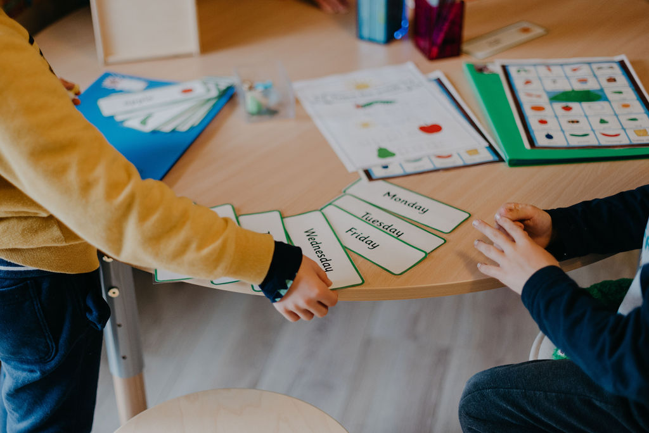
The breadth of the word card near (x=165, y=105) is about 8cm.
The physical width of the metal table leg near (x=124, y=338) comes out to 5cm.
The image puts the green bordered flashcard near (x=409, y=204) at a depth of 128cm.
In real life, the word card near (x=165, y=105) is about 22cm long.
